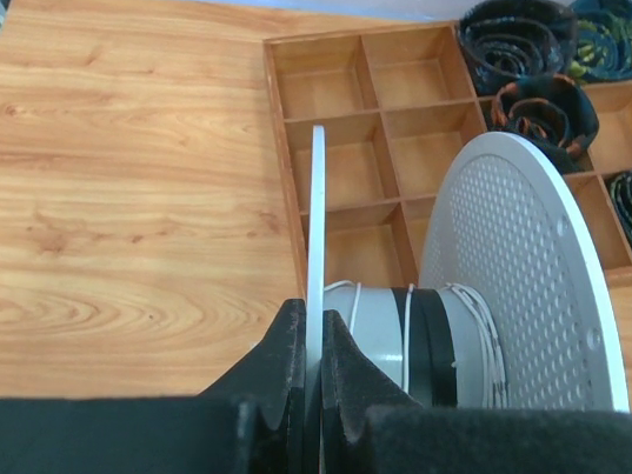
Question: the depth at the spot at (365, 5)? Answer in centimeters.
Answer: 52.6 centimeters

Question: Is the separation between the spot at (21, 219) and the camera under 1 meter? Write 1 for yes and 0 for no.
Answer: 1

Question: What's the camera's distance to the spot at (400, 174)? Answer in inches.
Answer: 18.1 inches

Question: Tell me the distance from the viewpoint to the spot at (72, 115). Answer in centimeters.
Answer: 47.2 centimeters

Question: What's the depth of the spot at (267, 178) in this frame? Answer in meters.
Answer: 0.458 meters

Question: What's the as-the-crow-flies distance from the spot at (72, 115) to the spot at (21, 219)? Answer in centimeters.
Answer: 10.8 centimeters

